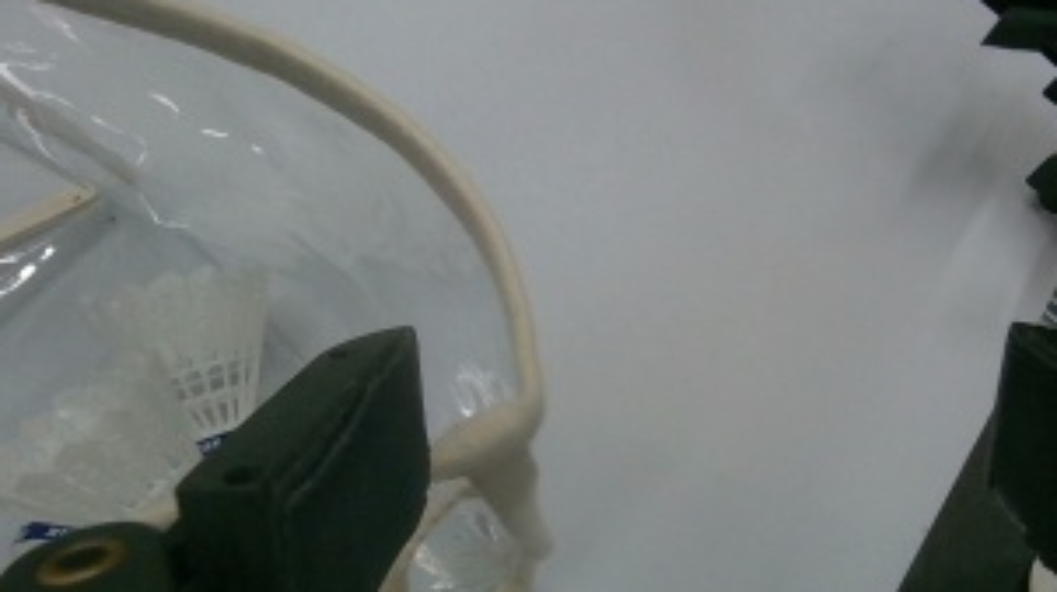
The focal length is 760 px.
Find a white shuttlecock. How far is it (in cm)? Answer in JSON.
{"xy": [166, 327], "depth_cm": 29.3}
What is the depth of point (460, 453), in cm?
10.9
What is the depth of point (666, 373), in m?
0.372
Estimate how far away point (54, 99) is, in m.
0.319
